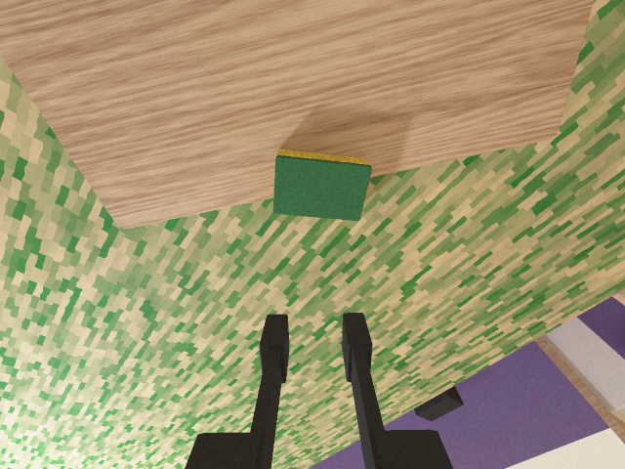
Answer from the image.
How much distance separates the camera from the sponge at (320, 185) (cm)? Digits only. 32.3
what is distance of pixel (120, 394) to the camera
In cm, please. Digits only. 59.5
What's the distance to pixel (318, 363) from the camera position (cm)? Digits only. 56.9
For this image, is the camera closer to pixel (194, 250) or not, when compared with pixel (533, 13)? no
